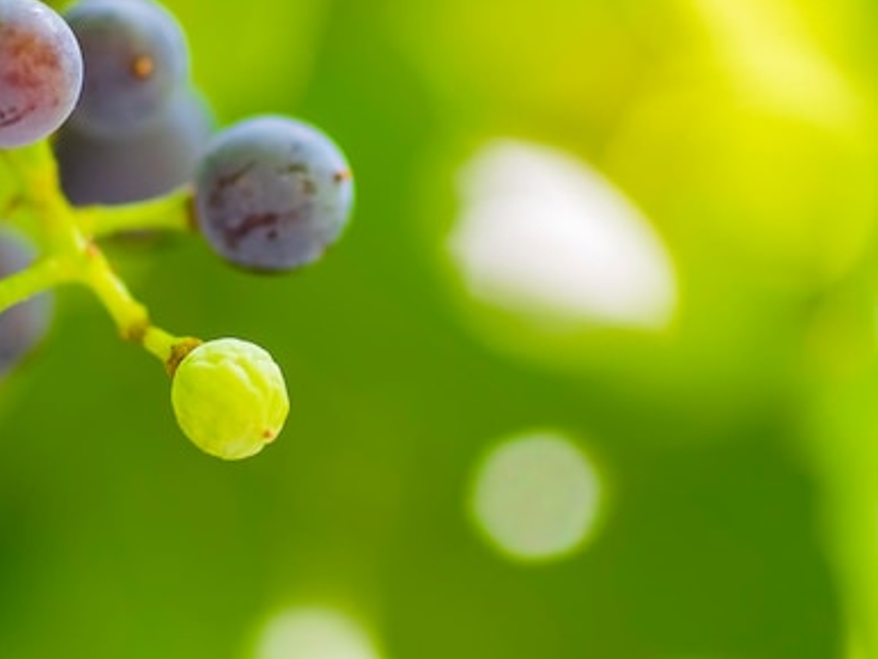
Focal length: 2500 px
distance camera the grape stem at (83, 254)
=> Roughly 17.9cm.
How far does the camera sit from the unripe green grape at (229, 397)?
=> The depth is 16.2cm.
